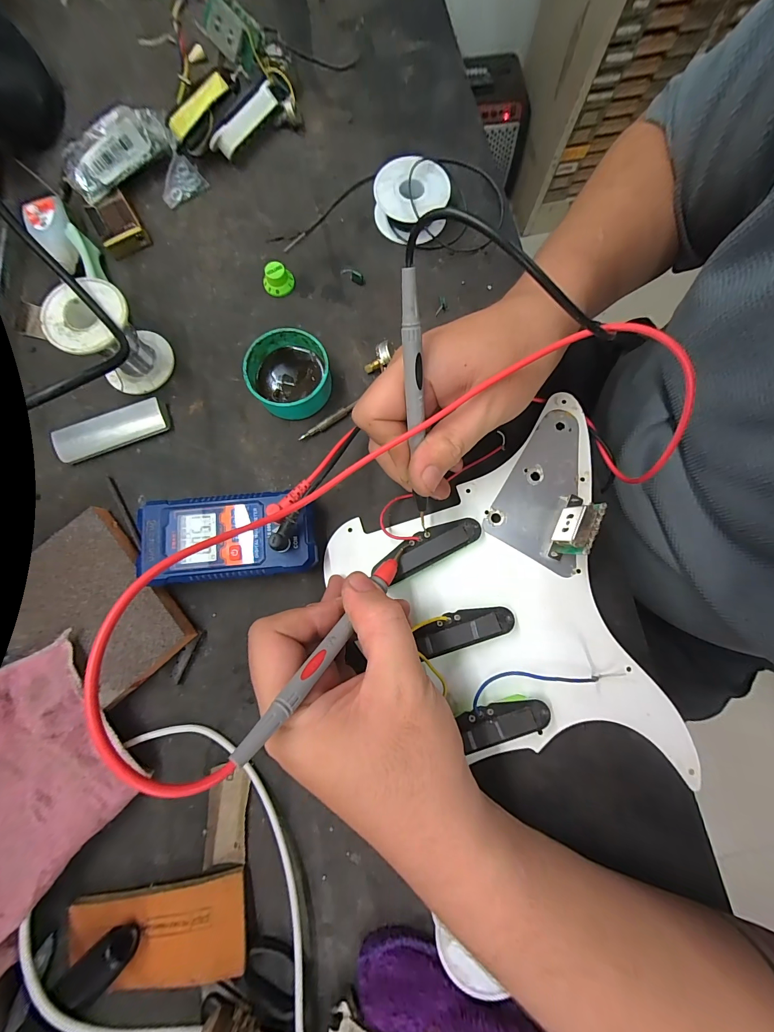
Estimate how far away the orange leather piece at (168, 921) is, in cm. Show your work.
Edges: (68, 957), (245, 921)
Actual size ≈ 10.8 cm
Size in pixels = √((245 − 68)² + (957 − 921)²) = 181 px
Focal length ≈ 340 px
Distance from the camera = focal length × actual size / size in pixels = 340 × 10.8 / 181 = 20.3 cm
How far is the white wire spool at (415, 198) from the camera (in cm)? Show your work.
Edges: (404, 156), (404, 245)
Actual size ≈ 7.5 cm
Size in pixels = 245 − 156 = 89 px
Distance from the camera = focal length × actual size / size in pixels = 340 × 7.5 / 89 = 28.7 cm
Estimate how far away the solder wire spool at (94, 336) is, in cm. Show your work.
Edges: (50, 292), (171, 376)
Actual size ≈ 10.6 cm
Size in pixels = √((171 − 50)² + (376 − 292)²) = 147 px
Distance from the camera = focal length × actual size / size in pixels = 340 × 10.6 / 147 = 24.5 cm
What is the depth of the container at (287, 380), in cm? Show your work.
Edges: (287, 327), (287, 420)
Actual size ≈ 7.0 cm
Size in pixels = 420 − 327 = 93 px
Distance from the camera = focal length × actual size / size in pixels = 340 × 7.0 / 93 = 25.6 cm
